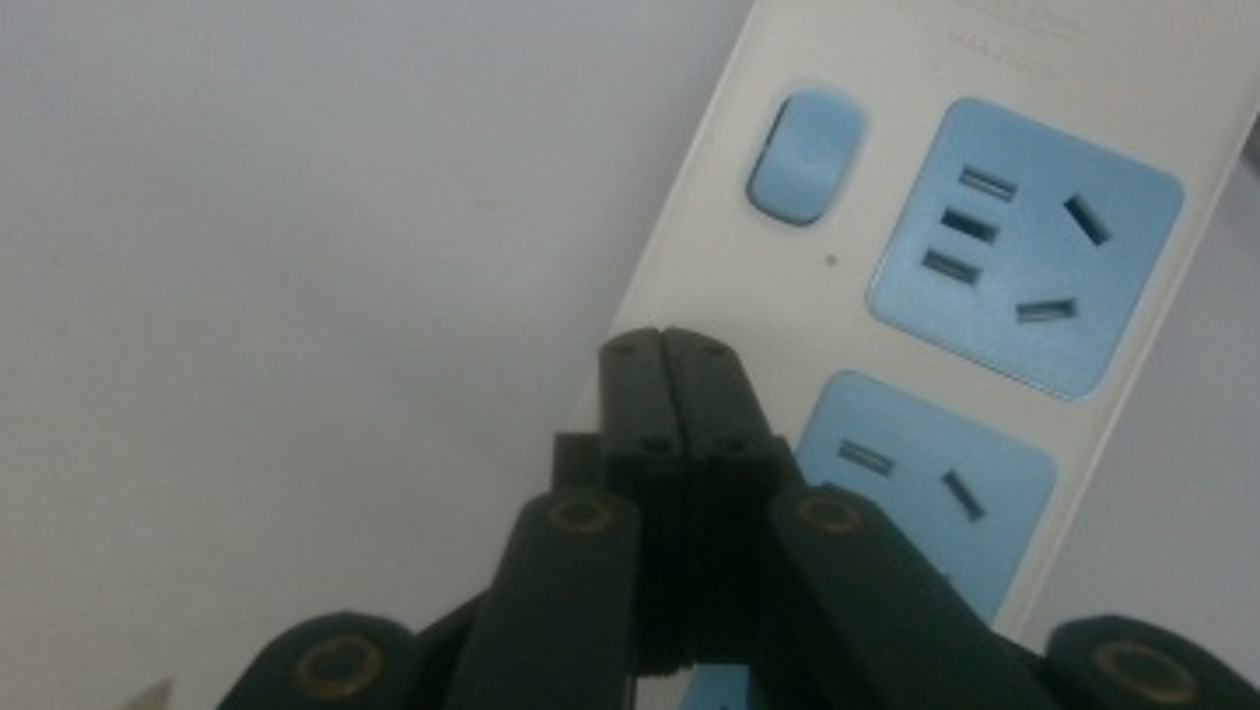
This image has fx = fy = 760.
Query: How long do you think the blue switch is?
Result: 1.9cm.
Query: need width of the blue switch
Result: 1.2cm.
